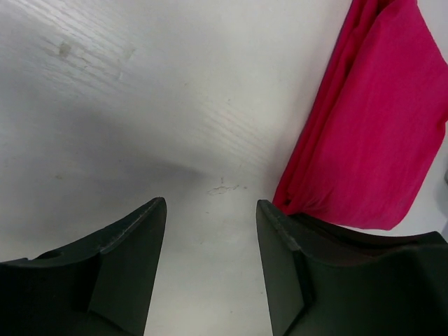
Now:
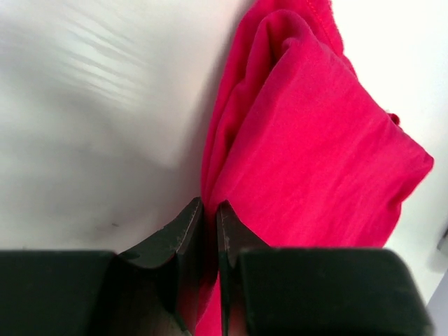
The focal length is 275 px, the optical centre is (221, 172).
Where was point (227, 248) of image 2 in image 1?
on the gripper
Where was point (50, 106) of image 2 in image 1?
out of view
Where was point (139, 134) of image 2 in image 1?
out of view
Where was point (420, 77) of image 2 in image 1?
out of view
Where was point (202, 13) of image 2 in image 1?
out of view
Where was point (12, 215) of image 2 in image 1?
out of view
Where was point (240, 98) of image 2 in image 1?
moved
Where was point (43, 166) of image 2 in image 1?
out of view
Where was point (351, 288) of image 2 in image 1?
on the gripper
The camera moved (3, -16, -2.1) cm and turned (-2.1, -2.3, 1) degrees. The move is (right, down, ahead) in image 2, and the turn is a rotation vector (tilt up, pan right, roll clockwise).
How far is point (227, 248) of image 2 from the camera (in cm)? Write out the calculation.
Match in image 1: it moves with the camera, so can't triangulate
Depth ≈ 8.0 cm
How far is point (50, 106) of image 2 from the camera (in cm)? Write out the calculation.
Match in image 1: out of view, so can't triangulate
Depth ≈ 11.0 cm
